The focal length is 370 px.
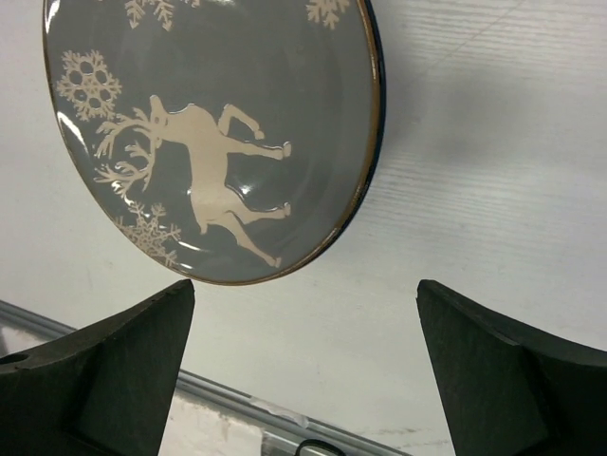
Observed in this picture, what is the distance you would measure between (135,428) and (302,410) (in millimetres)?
306

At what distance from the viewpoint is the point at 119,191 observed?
0.831 feet

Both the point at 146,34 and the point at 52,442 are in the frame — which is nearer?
the point at 52,442

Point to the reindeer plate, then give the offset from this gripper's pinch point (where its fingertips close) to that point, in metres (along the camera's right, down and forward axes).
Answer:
(209,123), offset (-0.056, -0.086, 0.070)

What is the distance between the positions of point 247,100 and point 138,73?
75 millimetres

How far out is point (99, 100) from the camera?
0.238 meters

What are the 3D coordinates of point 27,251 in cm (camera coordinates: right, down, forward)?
(-33.3, 2.4, 43.6)

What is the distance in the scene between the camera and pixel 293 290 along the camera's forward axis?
318 millimetres

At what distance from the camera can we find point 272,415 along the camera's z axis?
0.392 metres

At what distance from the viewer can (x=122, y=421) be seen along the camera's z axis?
3.62 inches

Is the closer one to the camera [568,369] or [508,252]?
[568,369]

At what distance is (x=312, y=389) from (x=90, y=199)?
0.285m

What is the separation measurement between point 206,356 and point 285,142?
0.922 feet

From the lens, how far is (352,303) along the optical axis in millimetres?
302

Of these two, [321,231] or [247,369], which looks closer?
[321,231]

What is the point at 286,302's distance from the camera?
0.326 meters

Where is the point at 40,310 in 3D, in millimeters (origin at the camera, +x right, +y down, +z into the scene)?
(-346, 103, 477)

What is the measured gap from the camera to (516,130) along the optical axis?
215 millimetres
